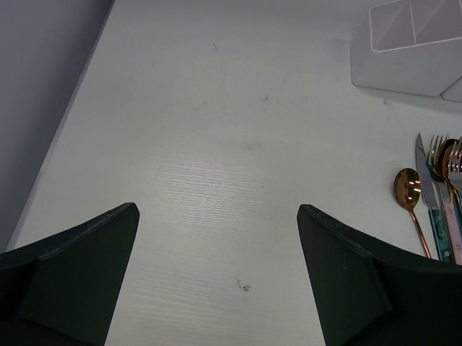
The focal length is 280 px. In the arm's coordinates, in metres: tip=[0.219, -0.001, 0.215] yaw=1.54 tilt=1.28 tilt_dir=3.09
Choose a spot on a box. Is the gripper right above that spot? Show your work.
Box: at (408, 55)
Where the gripper would land: (215, 257)
Error right in the image ~ 0.257 m
Error up in the image ~ 0.258 m
Image right, in the arm's axes = (cos(yaw), sin(yaw)) = (cos(1.54), sin(1.54)) = (0.031, 1.000)
Image up, in the arm's axes = (-sin(yaw), cos(yaw)) = (-1.000, 0.031)
Move = error right * image right + error up * image up = 0.257 * (0.031, 1.000) + 0.258 * (-1.000, 0.031) = (-0.250, 0.265) m
Goal = tip + move = (0.219, -0.001) + (-0.250, 0.265) = (-0.031, 0.264) m
Distance to move = sqrt((-0.250)**2 + 0.265**2) = 0.364 m
Lined up (within 0.02 m)? 0.364 >= 0.02, so no
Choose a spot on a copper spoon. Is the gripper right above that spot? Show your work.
Copper spoon: at (406, 189)
Where the gripper would land: (215, 257)
Error right in the image ~ 0.246 m
Error up in the image ~ 0.084 m
Image right, in the arm's axes = (cos(yaw), sin(yaw)) = (cos(1.54), sin(1.54)) = (0.031, 1.000)
Image up, in the arm's axes = (-sin(yaw), cos(yaw)) = (-1.000, 0.031)
Move = error right * image right + error up * image up = 0.246 * (0.031, 1.000) + 0.084 * (-1.000, 0.031) = (-0.076, 0.249) m
Goal = tip + move = (0.219, -0.001) + (-0.076, 0.249) = (0.143, 0.248) m
Distance to move = sqrt((-0.076)**2 + 0.249**2) = 0.260 m
Lined up (within 0.02 m)? 0.260 >= 0.02, so no
